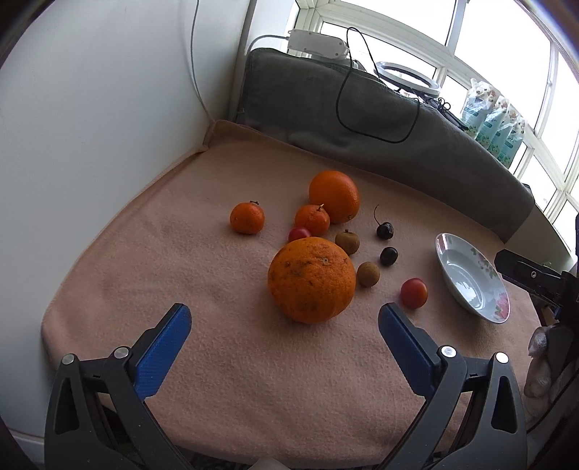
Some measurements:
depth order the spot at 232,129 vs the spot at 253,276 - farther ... the spot at 232,129
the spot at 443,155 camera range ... 34.4cm
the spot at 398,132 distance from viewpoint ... 34.8cm
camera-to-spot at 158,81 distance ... 17.8cm
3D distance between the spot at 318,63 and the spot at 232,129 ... 21.1cm
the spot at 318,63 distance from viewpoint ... 31.7cm
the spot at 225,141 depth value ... 37.8cm
